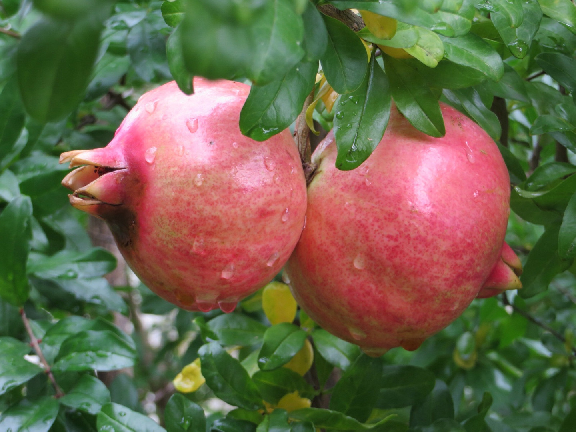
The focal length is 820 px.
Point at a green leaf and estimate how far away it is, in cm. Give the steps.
Pixel: (362, 119)
Edges: (344, 169), (379, 65)
Span in the image = sqrt((379 - 344)^2 + (169 - 65)^2) = 110 px
Real span: about 3.7 cm
Depth = focal length * real span / span in the image = 820 * 3.7 / 110 = 27.6 cm
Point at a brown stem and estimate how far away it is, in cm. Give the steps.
Pixel: (40, 353)
Edges: (20, 309), (60, 396)
Span in the image = sqrt((60 - 20)^2 + (396 - 309)^2) = 96 px
Real span: about 4.3 cm
Depth = focal length * real span / span in the image = 820 * 4.3 / 96 = 36.7 cm
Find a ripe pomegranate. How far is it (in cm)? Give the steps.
Pixel: (404, 234)
Edges: (323, 326), (489, 137)
Span in the image = sqrt((489 - 323)^2 + (326 - 137)^2) = 252 px
Real span: about 8.9 cm
Depth = focal length * real span / span in the image = 820 * 8.9 / 252 = 29.0 cm
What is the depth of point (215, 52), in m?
0.183
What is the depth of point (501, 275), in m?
0.315
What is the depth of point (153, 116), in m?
0.283
